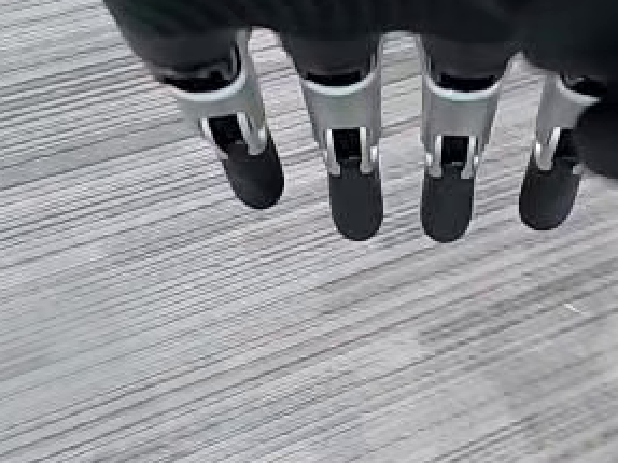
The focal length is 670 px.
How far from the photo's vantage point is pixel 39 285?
0.632 m

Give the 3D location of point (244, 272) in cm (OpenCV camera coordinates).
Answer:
(-5.7, 4.0, 63.6)

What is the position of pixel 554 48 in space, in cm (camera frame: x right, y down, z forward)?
(2.2, -1.7, 6.1)

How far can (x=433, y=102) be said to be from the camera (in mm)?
156

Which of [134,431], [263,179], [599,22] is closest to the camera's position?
[599,22]

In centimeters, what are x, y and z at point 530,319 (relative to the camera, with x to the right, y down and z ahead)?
(21.2, 8.4, 61.2)

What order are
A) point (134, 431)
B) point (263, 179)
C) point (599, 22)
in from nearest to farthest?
point (599, 22) < point (263, 179) < point (134, 431)

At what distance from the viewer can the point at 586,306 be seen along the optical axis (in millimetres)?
616

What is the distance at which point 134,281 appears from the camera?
2.079 feet

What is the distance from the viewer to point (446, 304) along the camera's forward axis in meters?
0.619

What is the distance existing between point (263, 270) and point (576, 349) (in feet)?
1.001

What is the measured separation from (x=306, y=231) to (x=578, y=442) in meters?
0.322

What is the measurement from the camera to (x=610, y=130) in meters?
0.064

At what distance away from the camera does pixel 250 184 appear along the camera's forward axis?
0.186 metres

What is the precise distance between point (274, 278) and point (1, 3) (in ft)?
1.216

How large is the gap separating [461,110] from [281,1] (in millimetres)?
84

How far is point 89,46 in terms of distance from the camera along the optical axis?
0.712 m

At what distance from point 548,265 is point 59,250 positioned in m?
0.451

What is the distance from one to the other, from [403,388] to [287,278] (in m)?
0.149

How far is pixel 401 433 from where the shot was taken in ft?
1.904

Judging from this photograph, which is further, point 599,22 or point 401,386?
point 401,386
